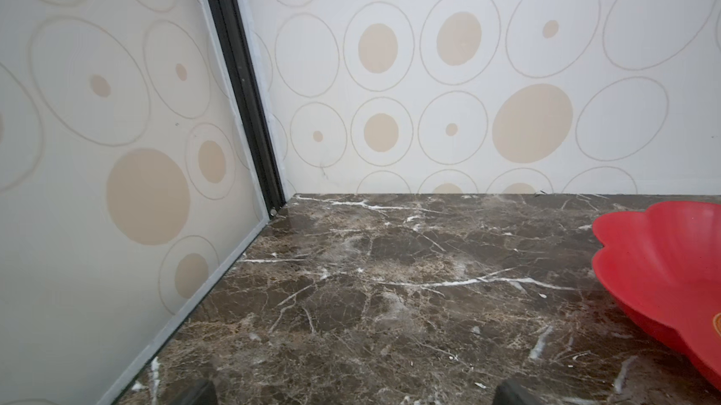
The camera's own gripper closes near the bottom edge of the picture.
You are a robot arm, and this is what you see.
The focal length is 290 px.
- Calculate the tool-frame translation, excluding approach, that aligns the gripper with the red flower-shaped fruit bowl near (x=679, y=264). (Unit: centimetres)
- Right by 32.3 centimetres, down by 6.5 centimetres.
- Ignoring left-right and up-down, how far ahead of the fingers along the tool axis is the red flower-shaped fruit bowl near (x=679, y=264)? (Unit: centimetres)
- 17.6 centimetres.
